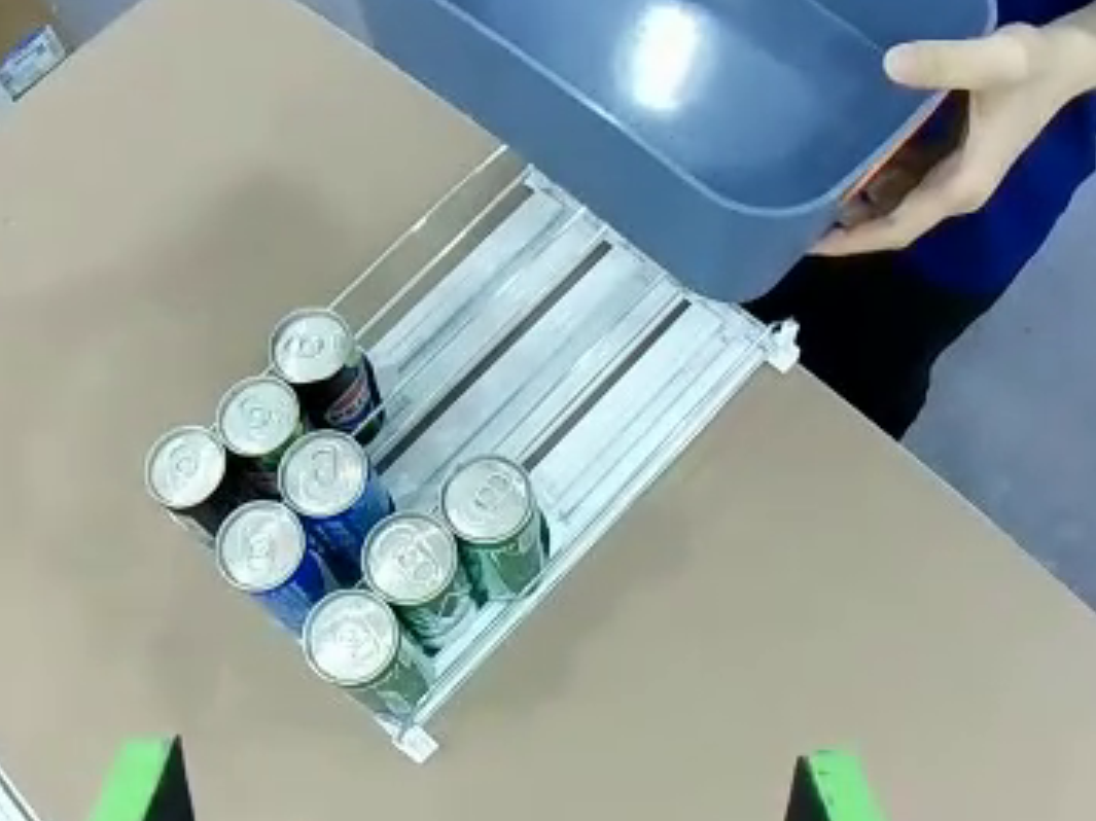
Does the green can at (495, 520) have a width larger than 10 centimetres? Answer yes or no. no
